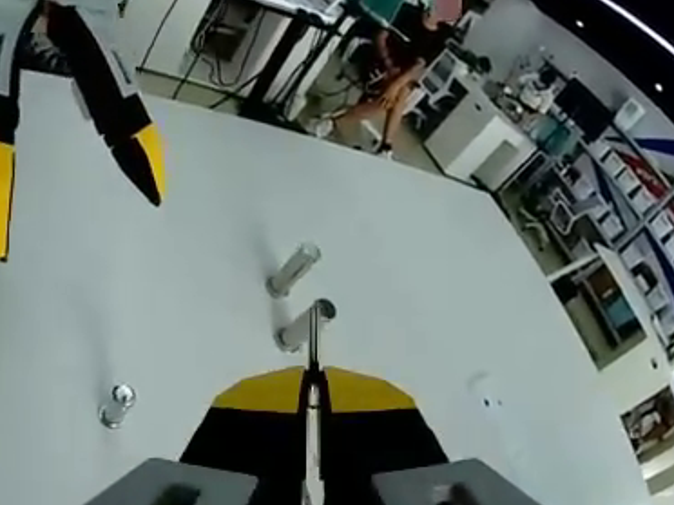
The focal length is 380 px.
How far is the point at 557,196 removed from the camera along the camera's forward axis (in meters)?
4.024

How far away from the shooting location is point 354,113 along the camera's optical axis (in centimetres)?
233.8

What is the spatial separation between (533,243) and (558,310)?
330.7cm

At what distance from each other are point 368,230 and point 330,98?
2195mm

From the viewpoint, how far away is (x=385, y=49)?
2.028m

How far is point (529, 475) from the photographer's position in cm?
42.0

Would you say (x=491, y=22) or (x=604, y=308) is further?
(x=491, y=22)

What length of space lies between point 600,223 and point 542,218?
3.103 feet

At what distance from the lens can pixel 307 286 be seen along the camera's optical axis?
0.402 meters

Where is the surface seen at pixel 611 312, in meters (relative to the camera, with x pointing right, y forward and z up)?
(3.263, 3.696, -0.817)

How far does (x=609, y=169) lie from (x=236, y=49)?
4.617 metres

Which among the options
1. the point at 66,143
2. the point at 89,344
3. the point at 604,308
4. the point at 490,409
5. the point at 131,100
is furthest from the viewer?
the point at 604,308

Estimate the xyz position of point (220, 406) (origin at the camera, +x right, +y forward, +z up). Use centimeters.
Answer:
(-2.9, 9.0, -4.0)

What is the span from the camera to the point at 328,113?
7.837 feet

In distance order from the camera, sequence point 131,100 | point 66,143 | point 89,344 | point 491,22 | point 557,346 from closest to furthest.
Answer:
point 131,100 < point 89,344 < point 66,143 < point 557,346 < point 491,22

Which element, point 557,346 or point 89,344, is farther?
point 557,346

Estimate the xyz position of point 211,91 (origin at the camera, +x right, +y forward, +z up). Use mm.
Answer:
(-712, 1981, 916)

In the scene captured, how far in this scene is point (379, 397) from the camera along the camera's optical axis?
97mm

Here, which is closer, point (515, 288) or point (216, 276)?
point (216, 276)

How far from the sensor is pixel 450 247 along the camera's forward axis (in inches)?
26.60

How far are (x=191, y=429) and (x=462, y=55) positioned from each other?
4.439 meters

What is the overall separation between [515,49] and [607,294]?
139.93 inches

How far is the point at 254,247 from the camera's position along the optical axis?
0.391m
